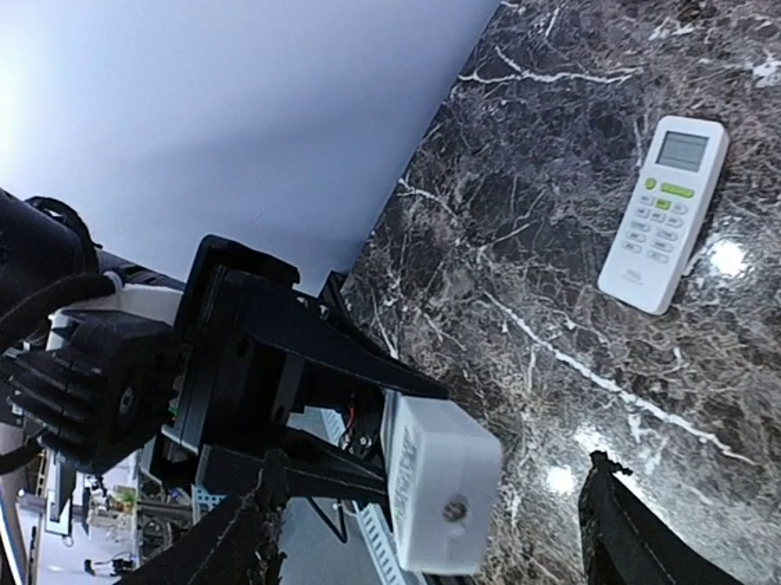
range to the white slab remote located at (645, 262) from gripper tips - 25 cm
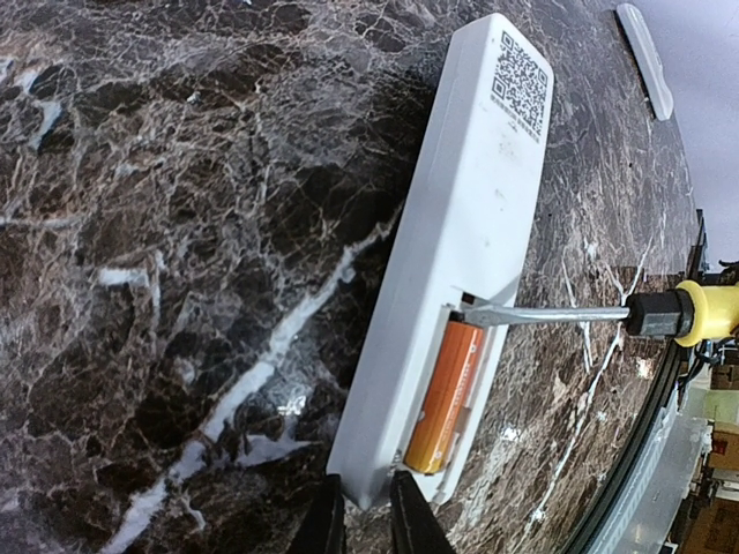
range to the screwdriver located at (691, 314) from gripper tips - 10 cm
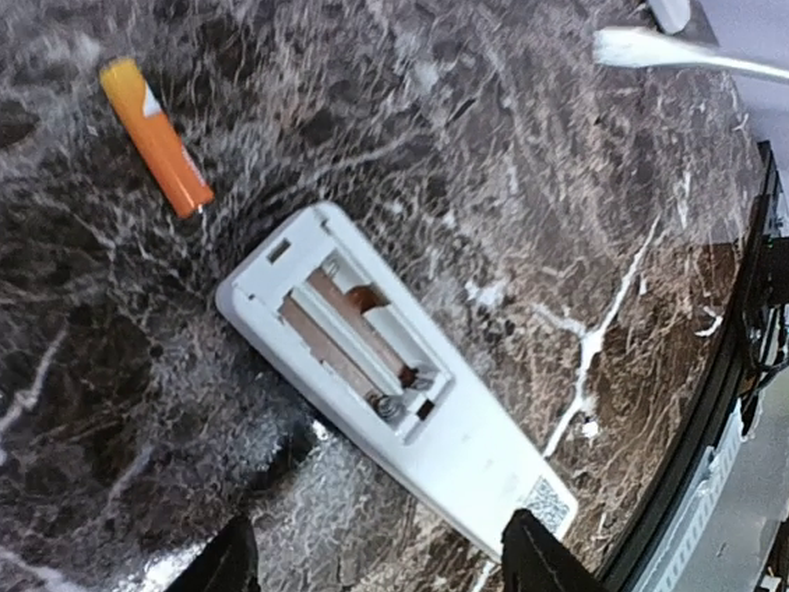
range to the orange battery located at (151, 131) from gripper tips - 11 cm
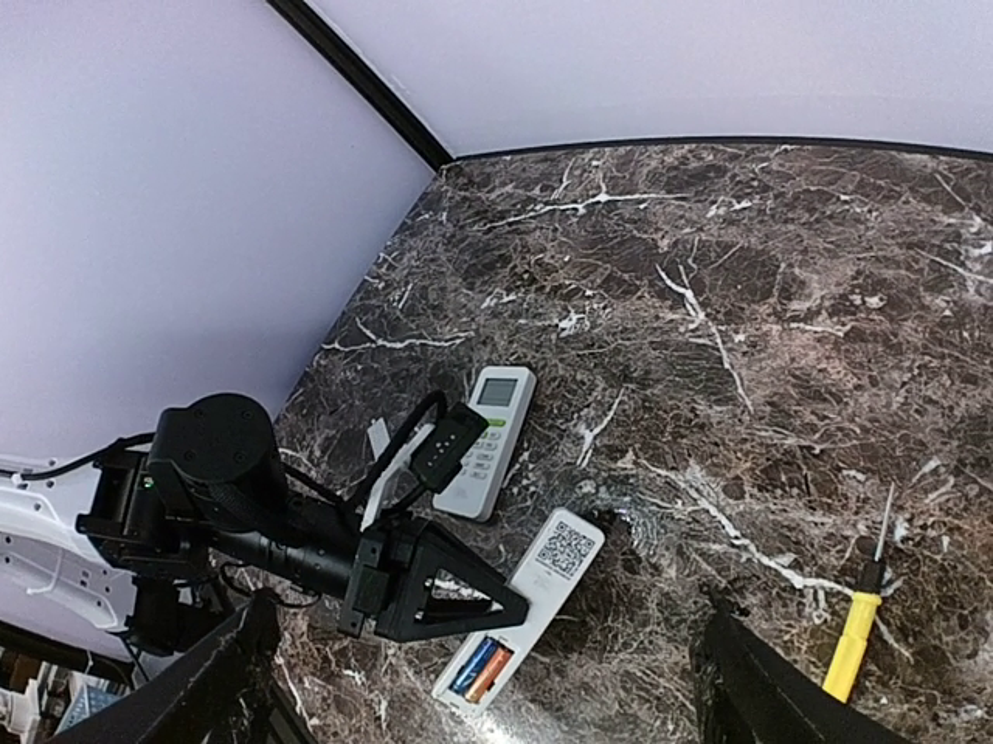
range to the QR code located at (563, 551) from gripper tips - 22 cm
